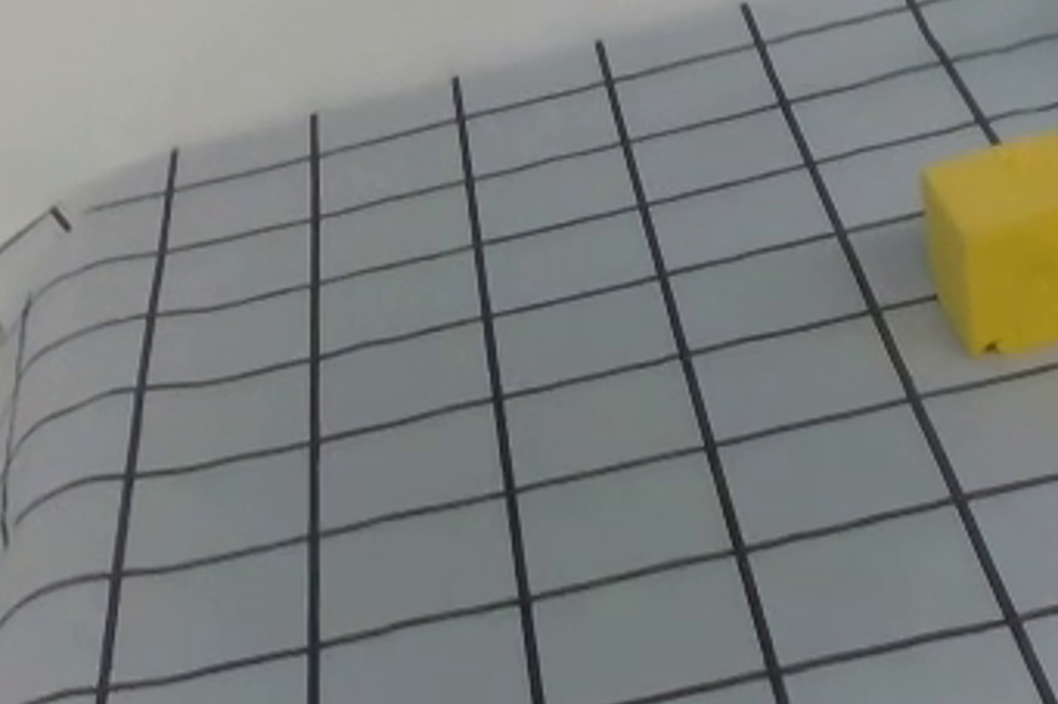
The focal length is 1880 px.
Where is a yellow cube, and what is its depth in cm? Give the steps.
Position in the image: (1019, 212)
Opposite edges: (1001, 148), (1050, 343)
Size in the image = √((1050 − 1001)² + (343 − 148)²) = 201 px
Actual size ≈ 4.9 cm
Depth = focal length × actual size ÷ size in the image = 1880 × 4.9 ÷ 201 = 45.8 cm
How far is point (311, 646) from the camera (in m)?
0.44
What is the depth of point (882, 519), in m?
0.43
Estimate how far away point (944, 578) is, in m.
0.41
